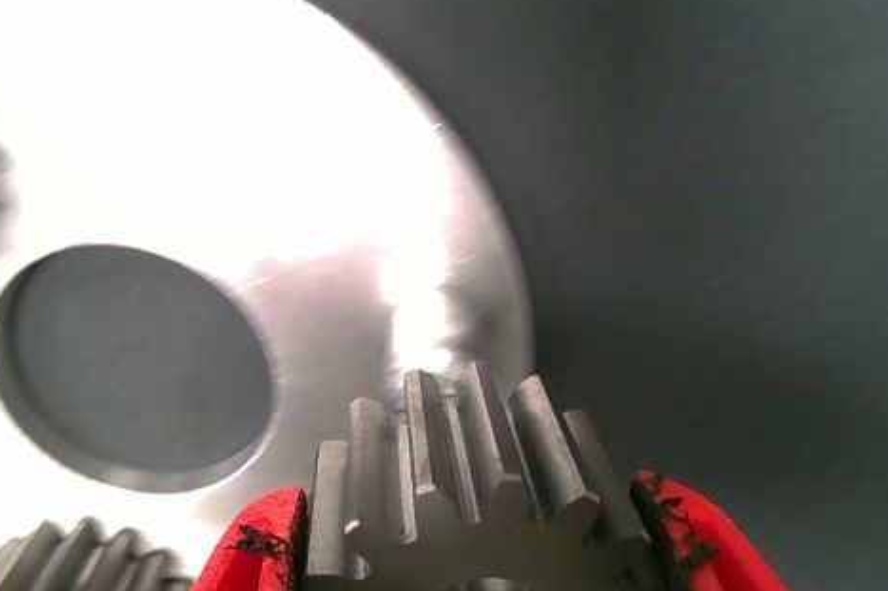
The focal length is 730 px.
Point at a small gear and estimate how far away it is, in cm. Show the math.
Location: (482, 567)
Opposite edges: (310, 547), (657, 568)
Span in the image = sqrt((657 - 310)^2 + (568 - 547)^2) = 348 px
Real span ≈ 3.9 cm
Depth = focal length * real span / span in the image = 730 * 3.9 / 348 = 8.2 cm
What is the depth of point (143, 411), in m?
0.14
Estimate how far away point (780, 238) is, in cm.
12.4
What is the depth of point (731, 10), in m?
0.11
